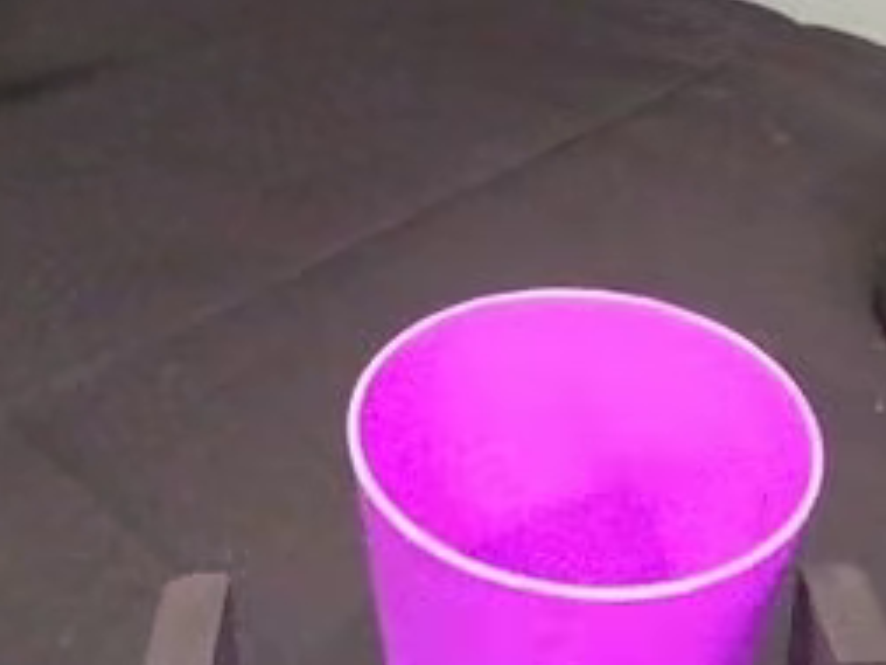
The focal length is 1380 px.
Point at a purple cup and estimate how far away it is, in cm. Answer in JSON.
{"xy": [583, 463], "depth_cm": 22.2}
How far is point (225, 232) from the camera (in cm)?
38.3
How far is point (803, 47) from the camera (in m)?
0.493
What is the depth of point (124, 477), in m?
0.293
